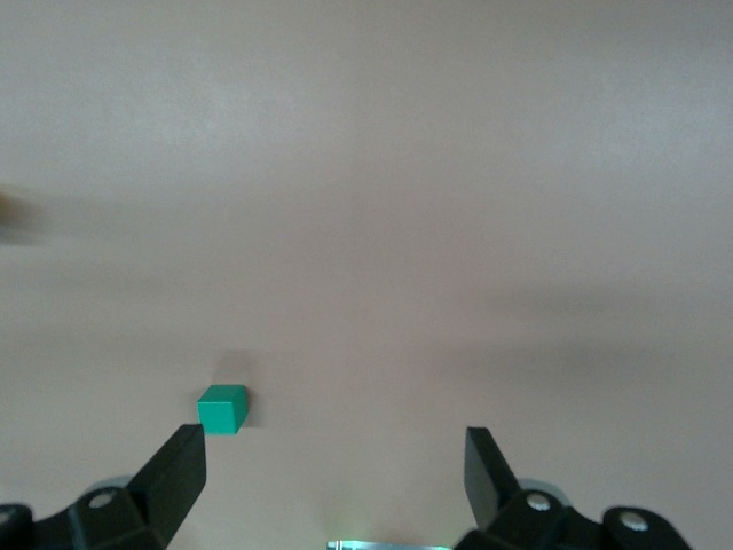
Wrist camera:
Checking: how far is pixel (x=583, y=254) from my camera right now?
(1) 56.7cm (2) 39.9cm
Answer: 1
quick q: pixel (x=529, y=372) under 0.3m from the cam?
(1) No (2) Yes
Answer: 1
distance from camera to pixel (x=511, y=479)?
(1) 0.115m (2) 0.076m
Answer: 1
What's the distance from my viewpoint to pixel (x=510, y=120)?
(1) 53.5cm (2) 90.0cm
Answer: 1
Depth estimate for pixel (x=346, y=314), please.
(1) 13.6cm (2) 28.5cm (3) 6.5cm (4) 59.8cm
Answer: 4
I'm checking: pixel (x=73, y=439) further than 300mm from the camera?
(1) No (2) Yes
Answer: 2
